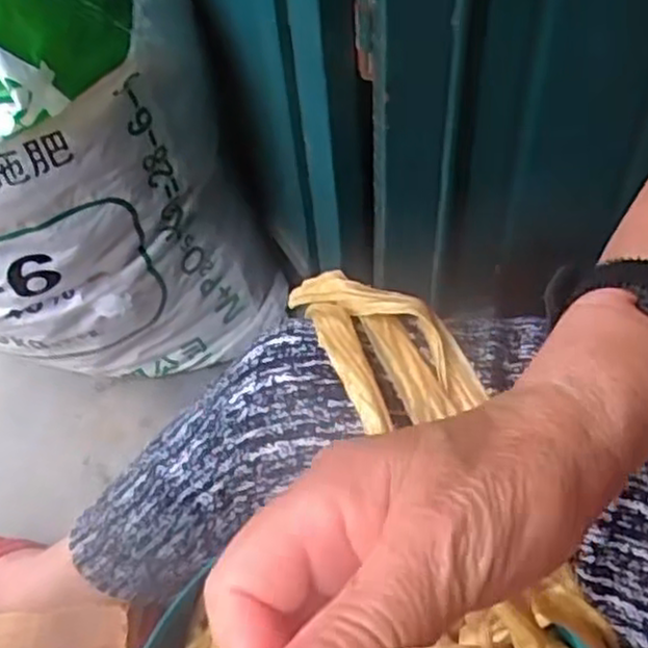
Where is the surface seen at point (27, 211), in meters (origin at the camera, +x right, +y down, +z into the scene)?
(-0.235, -0.091, 0.610)

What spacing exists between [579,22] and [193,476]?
0.43 m

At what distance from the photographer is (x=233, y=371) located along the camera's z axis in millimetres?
419

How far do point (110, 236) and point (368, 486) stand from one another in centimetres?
52.3

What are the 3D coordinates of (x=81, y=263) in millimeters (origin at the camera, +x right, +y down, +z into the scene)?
(-212, -54, 675)

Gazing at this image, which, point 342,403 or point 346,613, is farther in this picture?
point 342,403

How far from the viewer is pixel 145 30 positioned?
585mm

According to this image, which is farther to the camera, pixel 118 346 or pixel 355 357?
pixel 118 346

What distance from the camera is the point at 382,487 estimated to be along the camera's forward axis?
202 mm

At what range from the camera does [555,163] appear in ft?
2.22

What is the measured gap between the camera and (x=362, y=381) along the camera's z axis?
1.189ft

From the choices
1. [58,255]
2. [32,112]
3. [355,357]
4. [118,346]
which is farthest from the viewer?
[118,346]

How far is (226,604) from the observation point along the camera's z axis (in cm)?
19.8

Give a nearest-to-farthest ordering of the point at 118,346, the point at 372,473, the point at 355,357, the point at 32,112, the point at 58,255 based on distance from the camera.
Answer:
the point at 372,473 → the point at 355,357 → the point at 32,112 → the point at 58,255 → the point at 118,346

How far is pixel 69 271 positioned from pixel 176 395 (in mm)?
202

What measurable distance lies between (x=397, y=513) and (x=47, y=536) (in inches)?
25.00

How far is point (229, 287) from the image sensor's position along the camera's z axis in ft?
2.65

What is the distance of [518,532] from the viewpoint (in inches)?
7.62

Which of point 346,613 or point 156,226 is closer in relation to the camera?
point 346,613

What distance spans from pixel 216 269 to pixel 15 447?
27.5 centimetres

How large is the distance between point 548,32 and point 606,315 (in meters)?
0.39

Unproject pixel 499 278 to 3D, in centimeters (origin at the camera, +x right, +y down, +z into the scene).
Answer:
(17.1, -4.5, 72.9)

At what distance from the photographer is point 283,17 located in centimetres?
55.1
